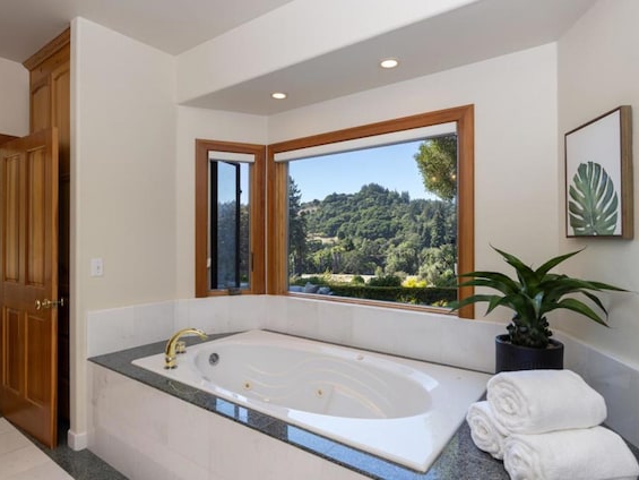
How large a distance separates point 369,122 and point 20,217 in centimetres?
243

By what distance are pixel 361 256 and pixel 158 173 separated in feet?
5.20

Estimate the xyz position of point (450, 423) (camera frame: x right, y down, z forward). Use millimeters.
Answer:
(529, 744, 1596)

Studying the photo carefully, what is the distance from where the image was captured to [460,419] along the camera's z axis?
64.7 inches

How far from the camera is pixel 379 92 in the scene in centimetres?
259

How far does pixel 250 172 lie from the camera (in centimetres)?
322

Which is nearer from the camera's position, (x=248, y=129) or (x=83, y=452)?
(x=83, y=452)

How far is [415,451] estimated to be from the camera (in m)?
1.36

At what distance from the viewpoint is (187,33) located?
8.19ft

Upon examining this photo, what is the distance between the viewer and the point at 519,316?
1664 mm

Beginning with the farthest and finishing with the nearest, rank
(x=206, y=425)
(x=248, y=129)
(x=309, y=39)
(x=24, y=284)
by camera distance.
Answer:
(x=248, y=129), (x=24, y=284), (x=309, y=39), (x=206, y=425)

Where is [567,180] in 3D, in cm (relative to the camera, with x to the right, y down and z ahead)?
(117, -28, 188)

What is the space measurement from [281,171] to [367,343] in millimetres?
1528

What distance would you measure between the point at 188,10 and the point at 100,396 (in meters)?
2.34

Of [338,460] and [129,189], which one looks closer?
[338,460]

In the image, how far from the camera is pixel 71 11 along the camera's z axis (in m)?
2.23

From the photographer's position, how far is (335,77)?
240 cm

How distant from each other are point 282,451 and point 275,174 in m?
2.20

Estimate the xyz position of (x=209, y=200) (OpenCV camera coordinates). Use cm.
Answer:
(-88, -31, 307)

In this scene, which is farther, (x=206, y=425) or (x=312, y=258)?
(x=312, y=258)

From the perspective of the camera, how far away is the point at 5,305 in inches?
107

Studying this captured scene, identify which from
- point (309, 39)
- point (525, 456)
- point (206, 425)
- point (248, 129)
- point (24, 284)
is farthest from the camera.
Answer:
point (248, 129)

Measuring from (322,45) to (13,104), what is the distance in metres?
2.43
